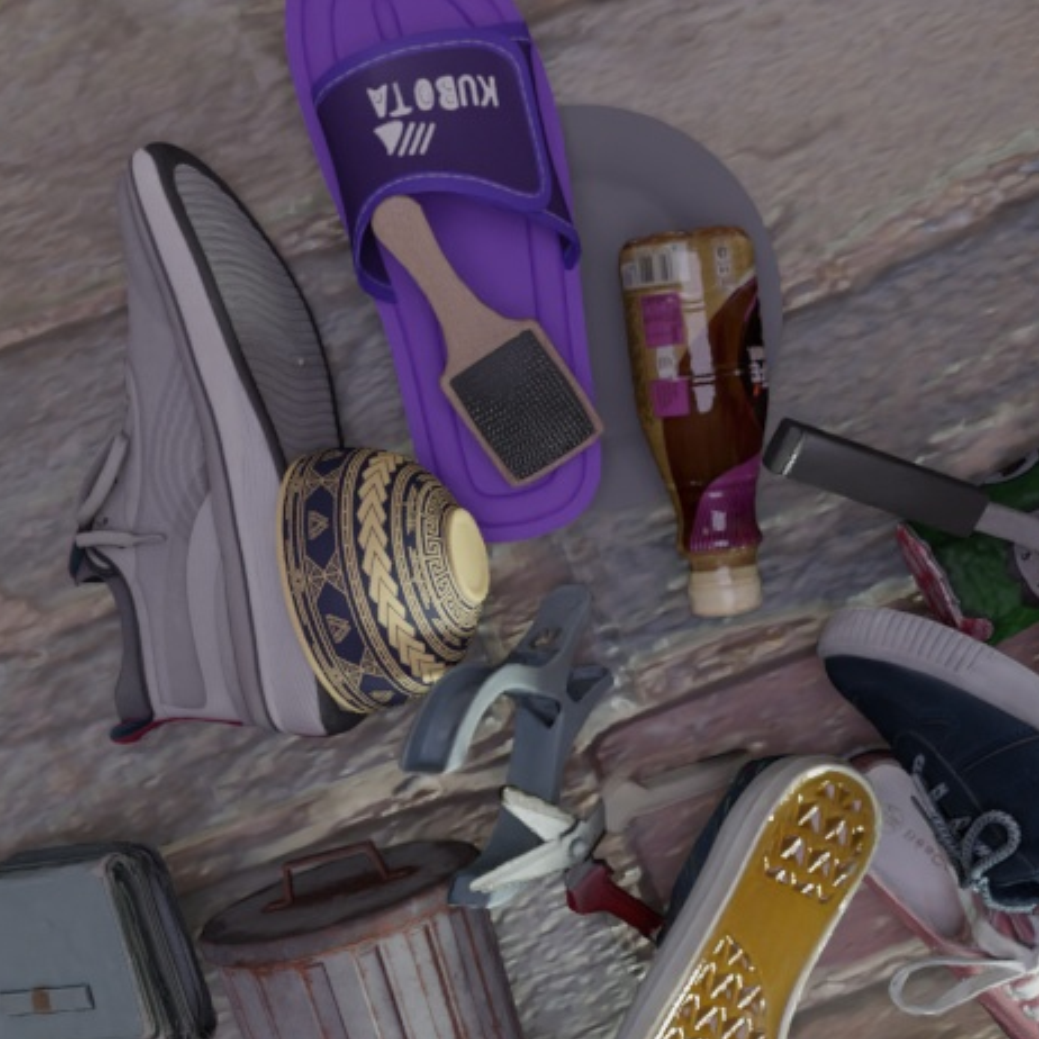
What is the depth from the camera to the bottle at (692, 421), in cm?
91.0
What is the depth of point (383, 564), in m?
0.842
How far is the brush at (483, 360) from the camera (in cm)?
85.8
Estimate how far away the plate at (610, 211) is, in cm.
93.4
